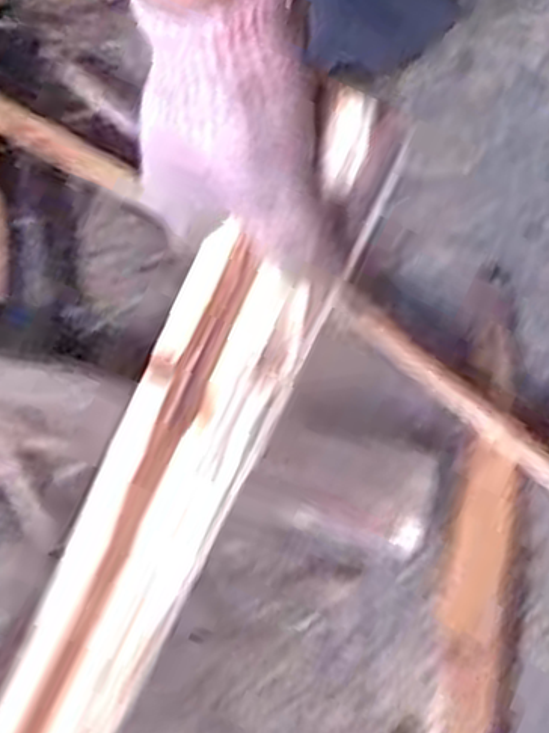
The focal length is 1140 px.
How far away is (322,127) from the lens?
443mm

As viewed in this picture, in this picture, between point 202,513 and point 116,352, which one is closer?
point 202,513

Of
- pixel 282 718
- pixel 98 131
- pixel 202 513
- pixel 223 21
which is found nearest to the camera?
pixel 223 21

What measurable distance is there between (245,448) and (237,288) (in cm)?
7.7

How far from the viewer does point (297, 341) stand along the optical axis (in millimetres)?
496

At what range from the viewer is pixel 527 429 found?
74.5cm

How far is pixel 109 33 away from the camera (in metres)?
0.87

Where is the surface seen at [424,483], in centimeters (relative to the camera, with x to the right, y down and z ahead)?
(9.4, 7.2, 72.2)

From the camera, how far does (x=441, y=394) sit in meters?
0.76

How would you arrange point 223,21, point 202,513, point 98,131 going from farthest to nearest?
point 98,131 → point 202,513 → point 223,21

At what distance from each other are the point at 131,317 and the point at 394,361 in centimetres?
18.3

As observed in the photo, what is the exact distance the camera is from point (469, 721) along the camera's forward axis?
0.69 meters

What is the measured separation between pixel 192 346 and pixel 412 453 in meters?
0.27

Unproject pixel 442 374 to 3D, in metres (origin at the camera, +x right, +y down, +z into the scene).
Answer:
(0.113, 0.005, 0.767)

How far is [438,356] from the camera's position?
0.77 meters

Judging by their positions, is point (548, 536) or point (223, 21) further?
point (548, 536)

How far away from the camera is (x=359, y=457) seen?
73.0 cm

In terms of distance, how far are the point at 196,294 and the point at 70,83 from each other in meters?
0.42

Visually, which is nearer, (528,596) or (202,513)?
(202,513)

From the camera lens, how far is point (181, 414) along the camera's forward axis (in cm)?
51.2

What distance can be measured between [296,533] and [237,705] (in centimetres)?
10.6

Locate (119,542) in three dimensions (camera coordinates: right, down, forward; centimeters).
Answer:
(-7.1, 8.0, 54.3)
